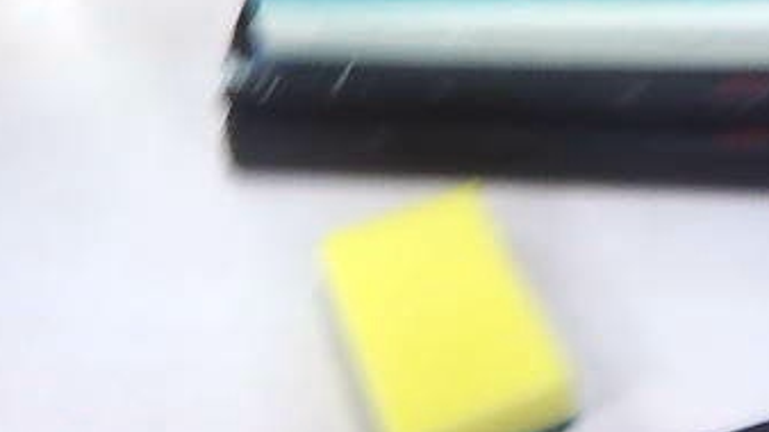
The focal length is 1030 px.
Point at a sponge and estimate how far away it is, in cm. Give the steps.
Position in the image: (458, 360)
Endpoints: (355, 365), (534, 298)
Size in the image = sqrt((534 - 355)**2 + (365 - 298)**2) = 191 px
Real size ~ 7.0 cm
Distance from the camera = focal length * real size / size in the image = 1030 * 7.0 / 191 = 37.7 cm
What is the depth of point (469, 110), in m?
0.449
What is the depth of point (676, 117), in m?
0.435
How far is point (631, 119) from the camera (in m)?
0.439
